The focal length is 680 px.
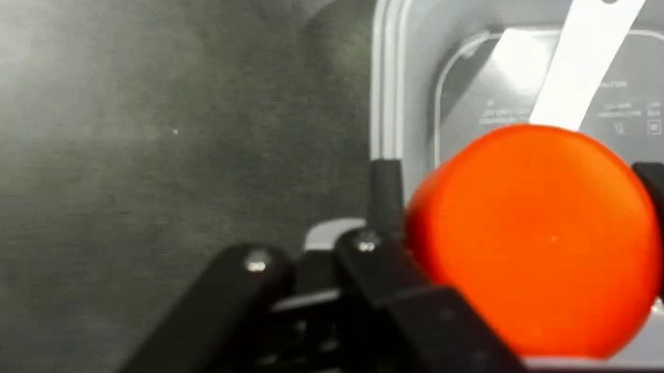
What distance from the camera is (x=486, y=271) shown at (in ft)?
0.438

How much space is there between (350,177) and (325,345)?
0.500 ft

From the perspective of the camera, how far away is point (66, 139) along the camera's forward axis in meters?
0.263

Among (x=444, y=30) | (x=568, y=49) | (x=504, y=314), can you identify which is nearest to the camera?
(x=504, y=314)

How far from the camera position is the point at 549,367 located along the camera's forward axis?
0.095 meters

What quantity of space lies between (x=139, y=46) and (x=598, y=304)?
192 millimetres

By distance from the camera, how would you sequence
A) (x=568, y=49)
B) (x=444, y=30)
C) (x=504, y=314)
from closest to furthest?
(x=504, y=314) < (x=568, y=49) < (x=444, y=30)

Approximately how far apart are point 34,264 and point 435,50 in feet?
0.556

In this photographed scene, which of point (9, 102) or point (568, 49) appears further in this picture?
point (9, 102)

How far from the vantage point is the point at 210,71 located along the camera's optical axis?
26.0 cm

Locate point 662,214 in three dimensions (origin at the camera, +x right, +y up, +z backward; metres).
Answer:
(0.070, -0.006, -0.140)

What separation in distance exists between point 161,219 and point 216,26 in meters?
0.076

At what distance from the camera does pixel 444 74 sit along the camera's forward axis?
0.854 feet

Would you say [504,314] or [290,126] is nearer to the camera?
[504,314]

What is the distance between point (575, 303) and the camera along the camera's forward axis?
131 millimetres

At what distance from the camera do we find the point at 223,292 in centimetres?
11.0

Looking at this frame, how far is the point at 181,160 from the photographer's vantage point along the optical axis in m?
0.266

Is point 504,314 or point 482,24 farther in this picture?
point 482,24

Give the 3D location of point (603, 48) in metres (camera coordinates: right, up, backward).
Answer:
(0.074, 0.037, -0.178)

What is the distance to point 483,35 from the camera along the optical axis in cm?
25.8

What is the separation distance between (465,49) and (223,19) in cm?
9.3

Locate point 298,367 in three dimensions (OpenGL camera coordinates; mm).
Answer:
(-5, -30, -119)

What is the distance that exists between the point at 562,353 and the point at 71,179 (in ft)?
0.650
